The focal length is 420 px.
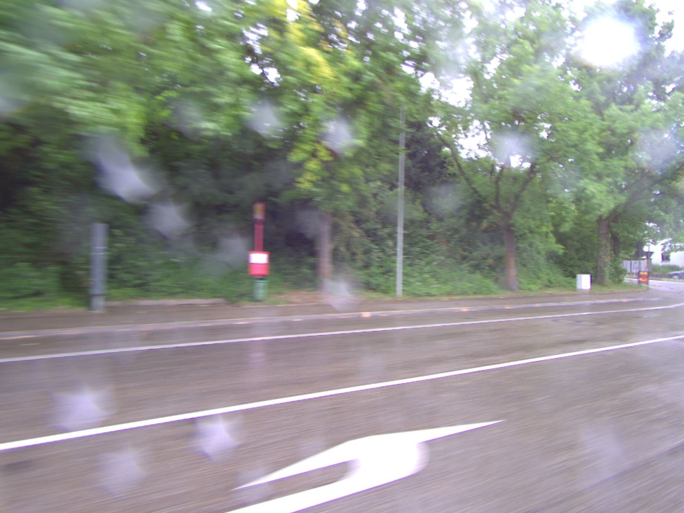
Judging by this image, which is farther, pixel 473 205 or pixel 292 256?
pixel 473 205

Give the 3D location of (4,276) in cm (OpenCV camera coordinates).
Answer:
(-902, 50, 1132)

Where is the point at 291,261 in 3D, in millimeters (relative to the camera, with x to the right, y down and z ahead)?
(-2224, 211, 18766)

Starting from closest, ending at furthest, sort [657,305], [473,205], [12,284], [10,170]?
[12,284], [657,305], [10,170], [473,205]

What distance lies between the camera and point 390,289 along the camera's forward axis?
17578 millimetres

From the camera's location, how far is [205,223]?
1756 cm

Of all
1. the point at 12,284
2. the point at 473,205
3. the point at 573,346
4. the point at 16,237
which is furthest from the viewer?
the point at 473,205

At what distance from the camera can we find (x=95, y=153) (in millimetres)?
14551

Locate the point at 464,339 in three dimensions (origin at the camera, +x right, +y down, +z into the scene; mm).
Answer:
(2341, 1506, 8033)

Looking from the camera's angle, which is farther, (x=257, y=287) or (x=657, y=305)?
(x=657, y=305)

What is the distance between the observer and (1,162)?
15.8 meters

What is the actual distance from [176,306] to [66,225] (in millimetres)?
4626

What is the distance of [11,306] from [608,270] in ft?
126

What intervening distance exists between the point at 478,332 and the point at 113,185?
1379 cm

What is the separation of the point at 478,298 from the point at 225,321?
1091 centimetres

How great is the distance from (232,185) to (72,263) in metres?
6.71

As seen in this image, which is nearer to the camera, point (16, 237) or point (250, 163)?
point (16, 237)

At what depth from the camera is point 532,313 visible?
12.3m

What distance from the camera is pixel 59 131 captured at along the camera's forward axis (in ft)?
22.3

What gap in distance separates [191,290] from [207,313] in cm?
333

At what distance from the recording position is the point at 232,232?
64.0 ft

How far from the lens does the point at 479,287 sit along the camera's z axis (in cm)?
2054

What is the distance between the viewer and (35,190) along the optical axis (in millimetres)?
14554
